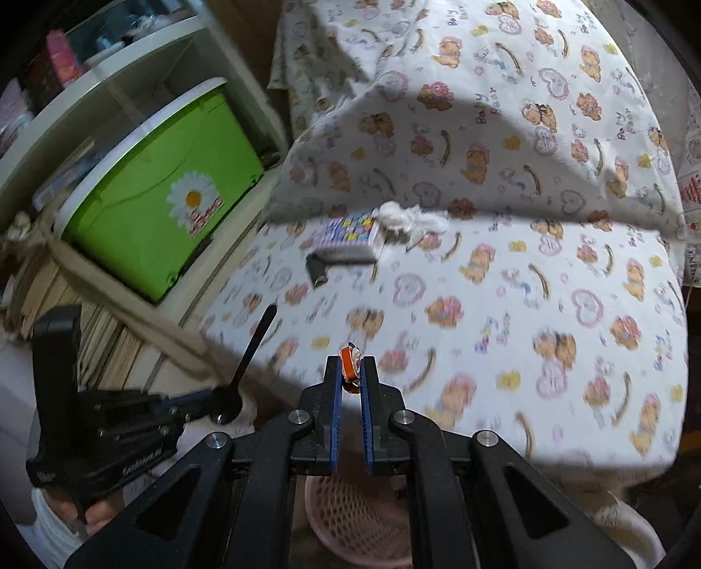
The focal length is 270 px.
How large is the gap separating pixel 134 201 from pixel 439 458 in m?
0.513

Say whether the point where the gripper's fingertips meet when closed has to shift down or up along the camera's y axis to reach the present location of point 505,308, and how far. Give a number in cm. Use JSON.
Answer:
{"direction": "up", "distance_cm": 2.5}

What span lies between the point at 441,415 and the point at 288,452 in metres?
0.137

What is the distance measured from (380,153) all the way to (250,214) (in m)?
0.325

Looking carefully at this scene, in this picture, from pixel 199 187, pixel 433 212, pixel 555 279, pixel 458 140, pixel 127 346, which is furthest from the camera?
pixel 199 187

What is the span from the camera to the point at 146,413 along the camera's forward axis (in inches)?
6.09

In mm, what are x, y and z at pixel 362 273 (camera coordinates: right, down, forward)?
(12, -22, 281)

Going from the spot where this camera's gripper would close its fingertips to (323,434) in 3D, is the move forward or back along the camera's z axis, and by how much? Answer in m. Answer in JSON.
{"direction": "back", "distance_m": 0.054}

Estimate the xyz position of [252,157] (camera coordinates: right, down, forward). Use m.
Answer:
(-0.220, -0.310, 0.521)

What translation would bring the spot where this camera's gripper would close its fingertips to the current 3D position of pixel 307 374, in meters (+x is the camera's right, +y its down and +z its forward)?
(-0.040, 0.036, 0.105)

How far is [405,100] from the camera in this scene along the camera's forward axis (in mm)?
199

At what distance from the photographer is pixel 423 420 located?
0.076 meters

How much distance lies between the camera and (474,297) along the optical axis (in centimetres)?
21.1

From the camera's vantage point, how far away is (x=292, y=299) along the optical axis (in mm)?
304

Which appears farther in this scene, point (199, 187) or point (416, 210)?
point (199, 187)

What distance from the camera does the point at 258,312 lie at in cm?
31.5

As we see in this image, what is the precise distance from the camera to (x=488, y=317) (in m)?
0.195

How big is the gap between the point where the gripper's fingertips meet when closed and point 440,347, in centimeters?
9.9

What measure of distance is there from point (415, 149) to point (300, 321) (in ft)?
0.710

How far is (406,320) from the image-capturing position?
0.744ft

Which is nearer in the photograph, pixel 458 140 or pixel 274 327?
pixel 458 140

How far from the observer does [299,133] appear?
1.469 feet

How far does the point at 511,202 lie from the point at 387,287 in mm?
163

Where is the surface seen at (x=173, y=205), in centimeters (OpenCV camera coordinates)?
(-32.3, -16.4, 39.5)

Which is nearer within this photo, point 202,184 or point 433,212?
point 433,212

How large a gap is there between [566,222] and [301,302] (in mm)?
304

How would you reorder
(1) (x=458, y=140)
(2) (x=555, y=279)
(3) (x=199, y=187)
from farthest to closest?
(3) (x=199, y=187), (1) (x=458, y=140), (2) (x=555, y=279)
